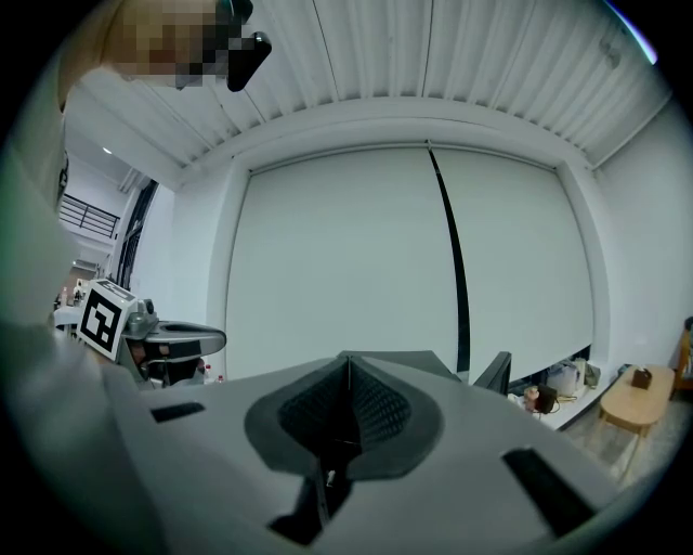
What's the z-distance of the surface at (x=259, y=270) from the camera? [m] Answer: About 1.201 m
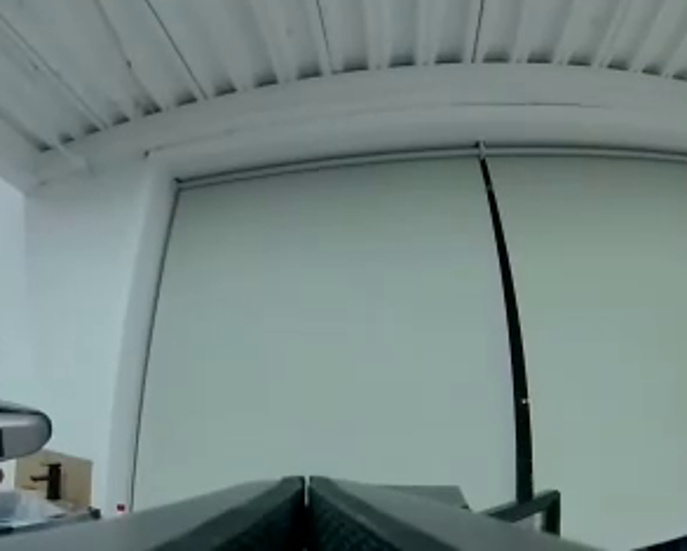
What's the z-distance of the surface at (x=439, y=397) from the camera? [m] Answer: About 1.447 m
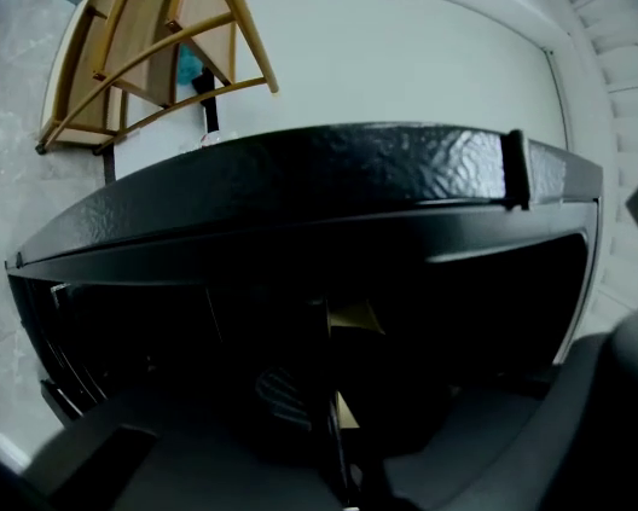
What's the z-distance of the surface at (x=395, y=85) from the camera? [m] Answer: About 0.494 m
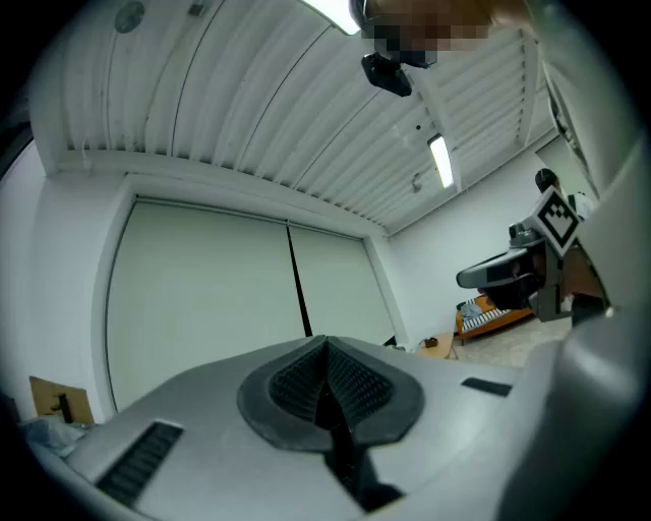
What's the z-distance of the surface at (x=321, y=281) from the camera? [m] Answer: About 2.004 m
